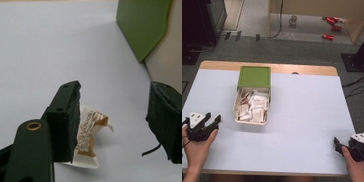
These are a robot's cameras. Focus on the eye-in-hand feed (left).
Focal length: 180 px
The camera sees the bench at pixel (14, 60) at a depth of 245mm.
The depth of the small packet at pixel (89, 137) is 149mm.
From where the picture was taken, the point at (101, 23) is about 317mm away.
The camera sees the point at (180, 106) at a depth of 77mm.
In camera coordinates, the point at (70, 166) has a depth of 159mm.
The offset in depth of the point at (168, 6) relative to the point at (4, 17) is -141mm.
